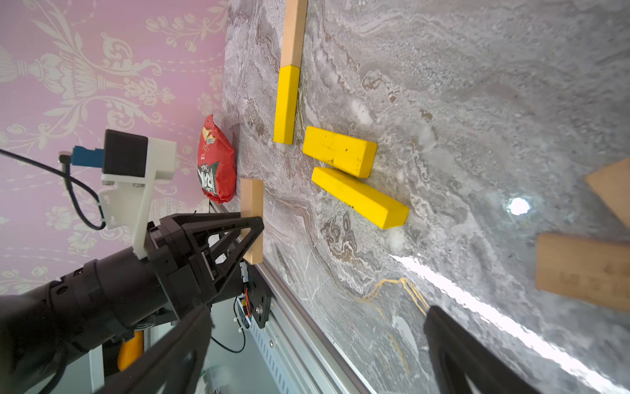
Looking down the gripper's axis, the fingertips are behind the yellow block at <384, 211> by 2.9 inches.
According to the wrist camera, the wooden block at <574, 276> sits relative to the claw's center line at 0.5 inches up.
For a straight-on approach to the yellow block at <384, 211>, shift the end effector 1.9 inches to the right and 0.3 inches up.
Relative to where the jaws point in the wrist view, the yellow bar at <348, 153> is 1.1 inches up.
